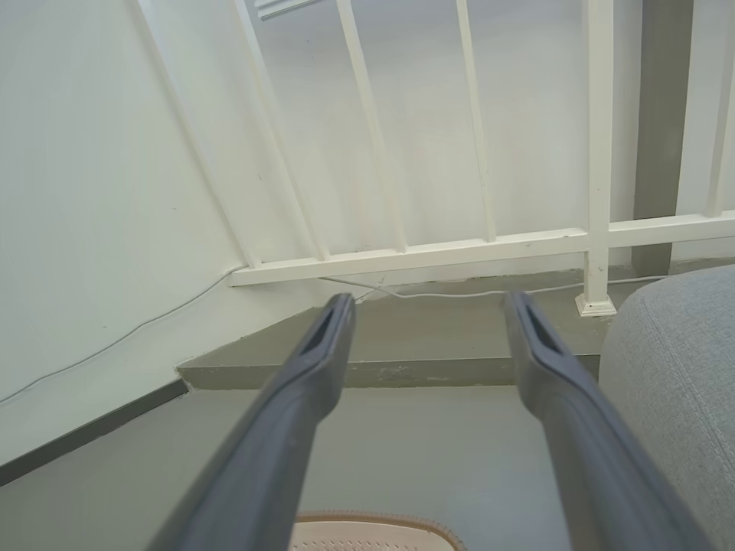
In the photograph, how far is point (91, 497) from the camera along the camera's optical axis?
0.795 m

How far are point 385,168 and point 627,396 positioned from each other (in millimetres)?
564

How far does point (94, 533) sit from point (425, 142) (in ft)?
3.411

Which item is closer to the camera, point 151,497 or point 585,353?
point 585,353

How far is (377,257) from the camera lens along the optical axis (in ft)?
2.718

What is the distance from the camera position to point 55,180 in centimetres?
80.2

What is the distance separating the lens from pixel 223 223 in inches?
37.53

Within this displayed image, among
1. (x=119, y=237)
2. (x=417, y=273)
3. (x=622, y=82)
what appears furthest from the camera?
(x=417, y=273)

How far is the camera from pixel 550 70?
75.9 cm

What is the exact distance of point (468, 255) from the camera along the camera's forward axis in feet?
2.478

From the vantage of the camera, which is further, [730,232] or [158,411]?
[158,411]

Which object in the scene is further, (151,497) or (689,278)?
(151,497)

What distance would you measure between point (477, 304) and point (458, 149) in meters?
0.384

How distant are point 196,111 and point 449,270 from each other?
2.348 feet

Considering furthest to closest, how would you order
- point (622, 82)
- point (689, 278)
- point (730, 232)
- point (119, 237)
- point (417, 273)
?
point (417, 273), point (119, 237), point (622, 82), point (730, 232), point (689, 278)

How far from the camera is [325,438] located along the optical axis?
747 millimetres

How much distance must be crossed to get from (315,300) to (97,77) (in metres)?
0.686

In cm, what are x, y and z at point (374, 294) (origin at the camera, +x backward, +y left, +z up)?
(-108.1, -2.6, -5.4)

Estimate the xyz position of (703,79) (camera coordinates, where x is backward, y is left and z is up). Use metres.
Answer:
(-0.633, -0.651, 0.384)

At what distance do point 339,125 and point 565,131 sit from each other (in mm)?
548

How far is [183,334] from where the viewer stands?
0.995 m

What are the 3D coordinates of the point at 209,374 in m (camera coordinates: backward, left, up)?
(-0.991, 0.388, -0.248)

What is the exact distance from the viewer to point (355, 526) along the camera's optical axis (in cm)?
45.6
